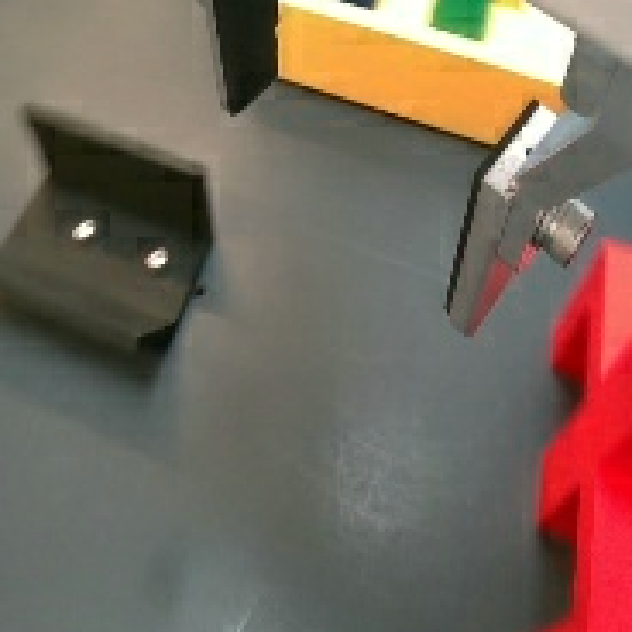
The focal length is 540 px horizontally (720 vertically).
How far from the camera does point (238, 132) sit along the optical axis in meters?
0.380

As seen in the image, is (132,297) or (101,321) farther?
(132,297)

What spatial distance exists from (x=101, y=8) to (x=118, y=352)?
0.247 m

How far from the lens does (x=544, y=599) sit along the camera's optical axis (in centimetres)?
26.1

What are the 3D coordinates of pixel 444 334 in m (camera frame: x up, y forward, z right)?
(-0.008, 0.318, 0.076)

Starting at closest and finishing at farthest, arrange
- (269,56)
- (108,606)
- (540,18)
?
(269,56) < (108,606) < (540,18)

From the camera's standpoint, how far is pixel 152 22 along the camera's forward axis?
0.426 meters

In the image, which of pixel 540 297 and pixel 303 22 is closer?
pixel 540 297

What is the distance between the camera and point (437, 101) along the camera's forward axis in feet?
1.203

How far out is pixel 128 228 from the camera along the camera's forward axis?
13.29 inches

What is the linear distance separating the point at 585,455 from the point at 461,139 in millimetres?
206

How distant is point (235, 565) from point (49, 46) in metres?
0.334

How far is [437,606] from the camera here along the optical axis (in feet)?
0.850

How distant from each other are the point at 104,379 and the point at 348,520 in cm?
14.7

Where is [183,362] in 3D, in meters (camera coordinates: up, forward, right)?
(-0.020, 0.308, -0.075)

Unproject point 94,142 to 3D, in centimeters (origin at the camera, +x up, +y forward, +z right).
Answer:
(7.7, 31.3, -13.1)

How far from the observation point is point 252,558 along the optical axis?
26.6cm

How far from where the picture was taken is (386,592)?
0.857ft

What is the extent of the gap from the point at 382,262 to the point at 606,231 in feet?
0.499

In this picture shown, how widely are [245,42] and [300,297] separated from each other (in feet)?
0.582

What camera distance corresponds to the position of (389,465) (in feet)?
0.939

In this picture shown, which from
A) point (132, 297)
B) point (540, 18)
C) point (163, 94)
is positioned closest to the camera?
point (132, 297)

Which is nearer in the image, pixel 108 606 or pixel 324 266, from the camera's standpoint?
pixel 108 606
